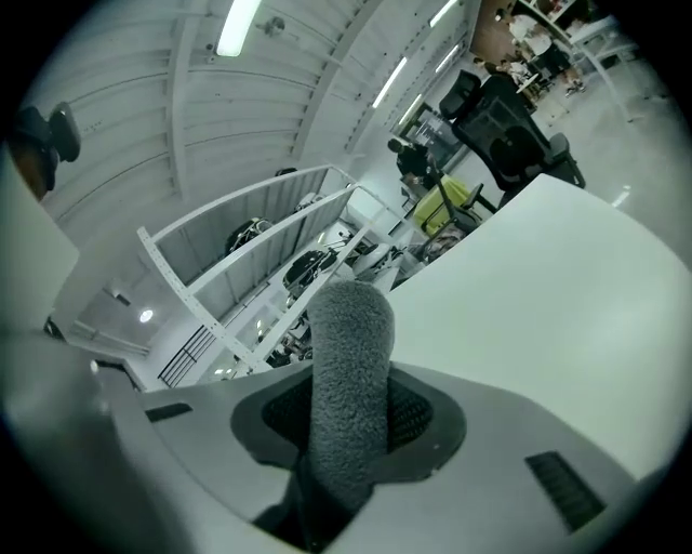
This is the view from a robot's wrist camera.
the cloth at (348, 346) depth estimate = 0.07 m
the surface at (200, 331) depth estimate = 4.78 m
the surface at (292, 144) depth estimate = 2.25 m
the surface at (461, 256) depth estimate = 0.34 m
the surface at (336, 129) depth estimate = 2.84 m
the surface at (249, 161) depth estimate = 1.82 m
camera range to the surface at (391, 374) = 0.07 m
